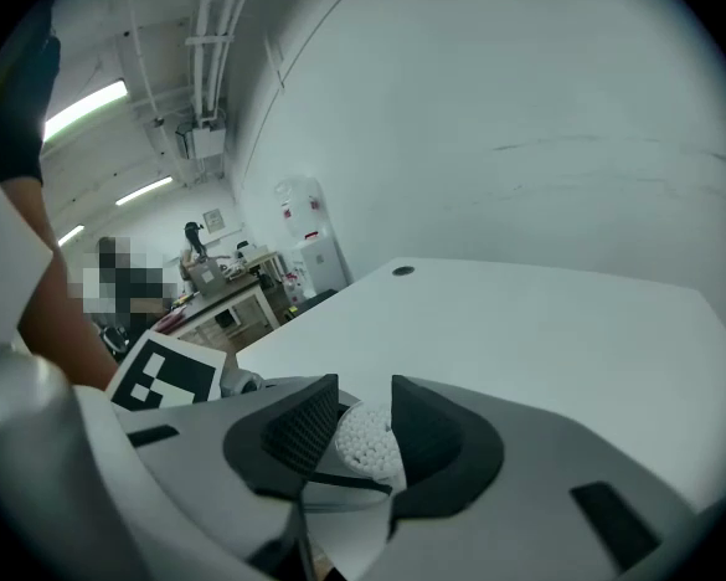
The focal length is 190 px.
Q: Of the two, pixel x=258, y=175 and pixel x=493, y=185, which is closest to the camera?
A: It looks like pixel x=493, y=185 is nearer.
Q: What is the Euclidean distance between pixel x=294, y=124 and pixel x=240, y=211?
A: Straight line: 402.2 cm.
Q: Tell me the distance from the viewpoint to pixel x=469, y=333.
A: Maybe 27.8 cm.
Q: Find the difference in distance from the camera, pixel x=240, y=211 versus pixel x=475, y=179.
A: Roughly 349.4 cm.
